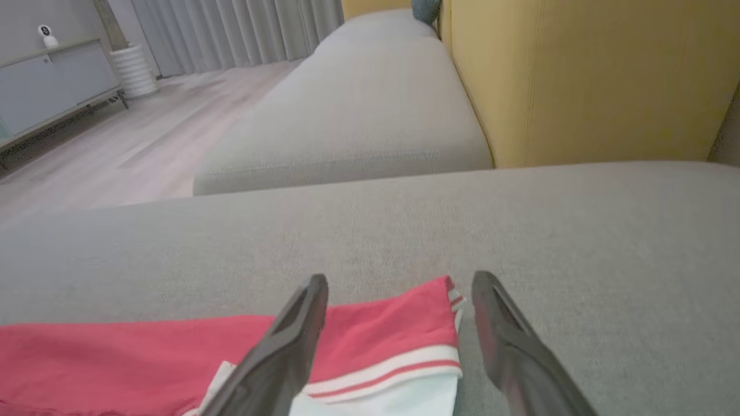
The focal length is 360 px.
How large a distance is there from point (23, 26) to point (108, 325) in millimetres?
3420

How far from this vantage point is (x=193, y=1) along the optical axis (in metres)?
3.618

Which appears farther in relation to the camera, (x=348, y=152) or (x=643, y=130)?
(x=348, y=152)

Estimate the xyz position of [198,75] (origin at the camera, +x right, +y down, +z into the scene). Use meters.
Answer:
(-1.659, -1.268, 3.776)

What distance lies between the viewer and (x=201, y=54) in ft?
12.652

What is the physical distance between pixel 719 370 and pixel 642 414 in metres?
0.062

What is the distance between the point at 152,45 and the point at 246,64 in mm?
946

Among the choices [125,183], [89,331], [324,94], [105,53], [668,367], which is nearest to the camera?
[668,367]

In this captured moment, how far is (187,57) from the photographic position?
12.727ft

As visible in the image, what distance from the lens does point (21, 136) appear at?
2.143 m

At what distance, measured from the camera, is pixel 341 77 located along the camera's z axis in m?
1.025

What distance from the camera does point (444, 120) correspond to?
69.4 cm

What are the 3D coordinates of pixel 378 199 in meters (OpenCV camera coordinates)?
(0.009, -0.009, 0.411)

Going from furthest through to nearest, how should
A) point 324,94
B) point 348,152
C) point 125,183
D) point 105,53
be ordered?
point 105,53
point 125,183
point 324,94
point 348,152

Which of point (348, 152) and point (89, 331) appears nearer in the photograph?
point (89, 331)

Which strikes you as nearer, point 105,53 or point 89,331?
point 89,331

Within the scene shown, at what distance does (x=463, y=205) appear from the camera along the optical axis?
372 millimetres

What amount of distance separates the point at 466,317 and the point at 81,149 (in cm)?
269.5

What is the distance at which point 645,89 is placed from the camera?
470mm

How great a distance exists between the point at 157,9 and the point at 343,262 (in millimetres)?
4340

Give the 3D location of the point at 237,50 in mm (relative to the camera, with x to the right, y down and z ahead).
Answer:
(-1276, -1520, 3795)

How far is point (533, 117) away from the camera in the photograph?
528 mm

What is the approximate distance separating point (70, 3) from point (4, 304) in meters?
3.645
